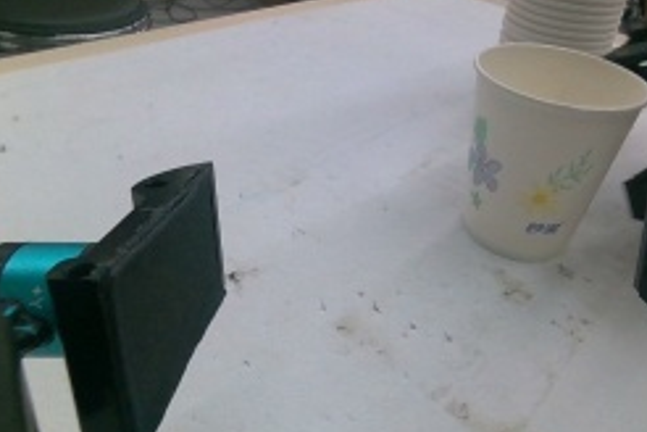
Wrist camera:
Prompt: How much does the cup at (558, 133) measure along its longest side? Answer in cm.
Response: 9.8

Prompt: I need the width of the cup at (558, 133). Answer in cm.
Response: 5.7

